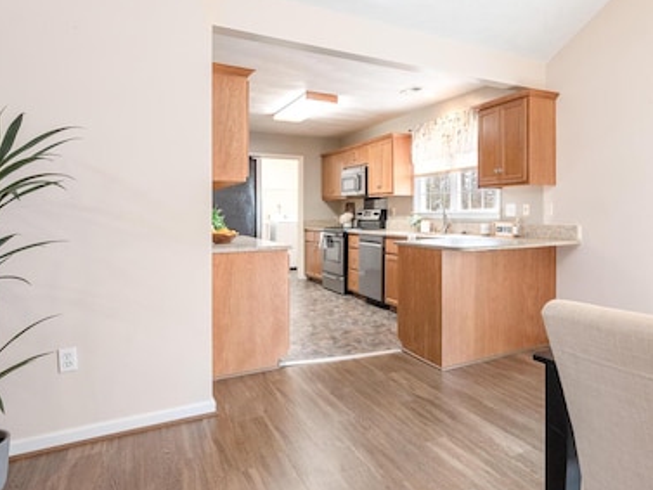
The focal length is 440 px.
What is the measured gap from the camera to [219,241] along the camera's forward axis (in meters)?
3.41

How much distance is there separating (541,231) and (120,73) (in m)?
3.31

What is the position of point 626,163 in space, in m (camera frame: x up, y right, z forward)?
(0.59, 2.21, 2.89)

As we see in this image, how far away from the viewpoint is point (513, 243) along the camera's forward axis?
129 inches

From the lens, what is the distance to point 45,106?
7.37 ft

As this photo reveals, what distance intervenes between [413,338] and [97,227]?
7.23 feet

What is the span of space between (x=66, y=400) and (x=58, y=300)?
0.48 meters

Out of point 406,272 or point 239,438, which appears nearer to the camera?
point 239,438

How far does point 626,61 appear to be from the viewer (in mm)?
2810

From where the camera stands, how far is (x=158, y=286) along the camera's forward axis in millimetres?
2502

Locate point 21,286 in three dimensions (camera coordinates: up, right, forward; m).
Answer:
(-0.17, -1.34, 2.28)

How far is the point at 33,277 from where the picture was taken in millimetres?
2290

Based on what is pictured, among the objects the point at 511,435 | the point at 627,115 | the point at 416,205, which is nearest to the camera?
the point at 511,435

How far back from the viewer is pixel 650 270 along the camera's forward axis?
2.80 metres

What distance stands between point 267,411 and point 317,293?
3517 mm

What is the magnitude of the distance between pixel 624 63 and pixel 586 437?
3.17 metres

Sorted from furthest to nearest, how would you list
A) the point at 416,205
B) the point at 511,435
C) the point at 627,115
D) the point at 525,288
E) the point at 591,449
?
1. the point at 416,205
2. the point at 525,288
3. the point at 627,115
4. the point at 511,435
5. the point at 591,449

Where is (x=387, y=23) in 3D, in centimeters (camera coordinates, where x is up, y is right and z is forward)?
(154, 43, 290)

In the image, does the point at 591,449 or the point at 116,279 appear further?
the point at 116,279

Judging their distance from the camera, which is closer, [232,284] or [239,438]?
[239,438]

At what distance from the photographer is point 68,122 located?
7.48 ft

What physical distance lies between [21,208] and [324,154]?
17.5ft

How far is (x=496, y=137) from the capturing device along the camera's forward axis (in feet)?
12.1
